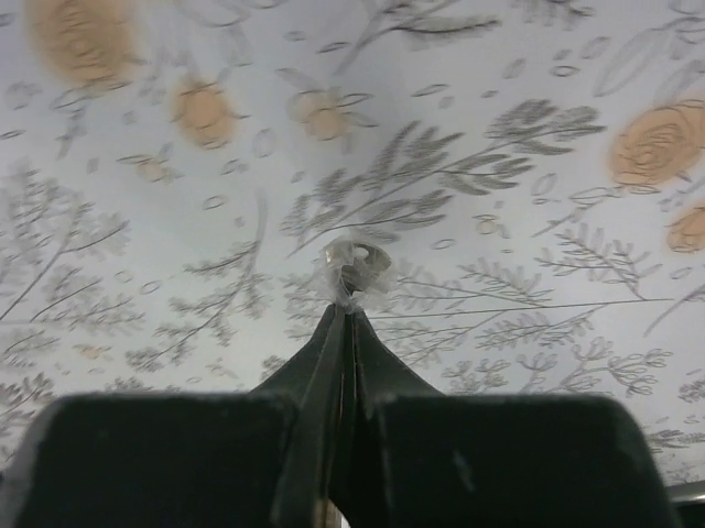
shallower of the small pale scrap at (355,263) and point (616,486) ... Point (616,486)
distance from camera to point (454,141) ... 137 mm
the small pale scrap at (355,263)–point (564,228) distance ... 77 mm
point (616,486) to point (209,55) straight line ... 136 mm
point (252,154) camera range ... 144 mm
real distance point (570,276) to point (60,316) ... 223 mm
